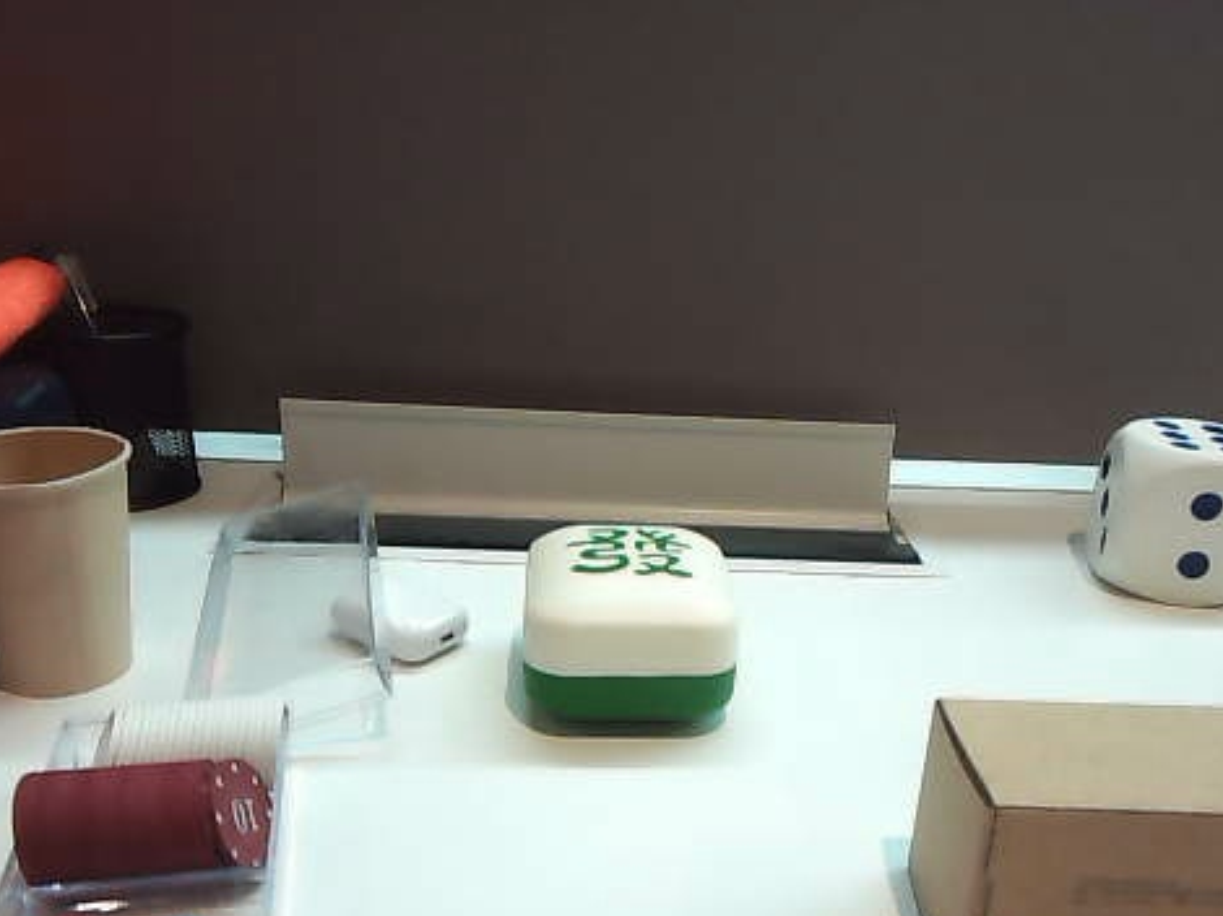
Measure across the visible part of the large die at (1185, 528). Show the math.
Actual size ≈ 10.0 cm
Edges: (1173, 601), (1205, 421)
Apparent size = √((1205 - 1173)² + (601 - 421)²) = 183 px
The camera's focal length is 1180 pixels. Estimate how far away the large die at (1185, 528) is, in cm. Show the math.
Depth = focal length × actual size / apparent size = 1180 × 10.0 / 183 = 64.5 cm
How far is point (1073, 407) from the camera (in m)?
0.754
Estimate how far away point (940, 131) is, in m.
0.671
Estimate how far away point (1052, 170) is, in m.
0.684
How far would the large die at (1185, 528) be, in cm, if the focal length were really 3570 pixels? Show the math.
Depth = focal length × actual size / apparent size = 3570 × 10.0 / 183 = 195.1 cm
